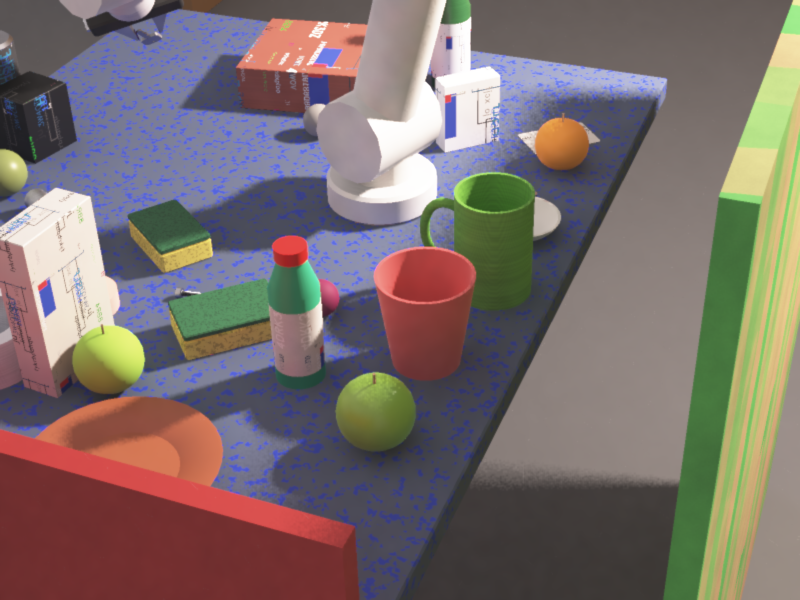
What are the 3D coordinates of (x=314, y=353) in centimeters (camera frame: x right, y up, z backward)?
(-7.7, -4.8, -116.4)

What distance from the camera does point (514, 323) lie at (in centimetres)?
125.6

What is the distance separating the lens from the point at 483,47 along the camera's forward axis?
133.64 inches

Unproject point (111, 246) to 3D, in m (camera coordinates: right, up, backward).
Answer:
(-0.311, 0.058, -1.387)

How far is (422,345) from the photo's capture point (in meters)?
1.156

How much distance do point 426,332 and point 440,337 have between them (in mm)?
15

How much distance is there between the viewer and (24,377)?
1184 mm

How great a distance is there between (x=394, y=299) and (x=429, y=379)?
0.099 meters

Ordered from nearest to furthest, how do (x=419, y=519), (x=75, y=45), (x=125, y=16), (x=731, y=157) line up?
(x=419, y=519) < (x=125, y=16) < (x=731, y=157) < (x=75, y=45)

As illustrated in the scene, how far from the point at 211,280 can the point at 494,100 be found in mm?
424

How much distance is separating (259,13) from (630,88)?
7.004 ft

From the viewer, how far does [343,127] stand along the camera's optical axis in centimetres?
136.5

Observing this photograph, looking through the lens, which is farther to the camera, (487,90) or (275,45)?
(275,45)

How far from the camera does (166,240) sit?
52.74 inches

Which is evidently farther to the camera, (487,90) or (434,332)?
(487,90)

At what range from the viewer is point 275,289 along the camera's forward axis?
3.696ft

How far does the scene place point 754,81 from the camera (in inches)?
125.67
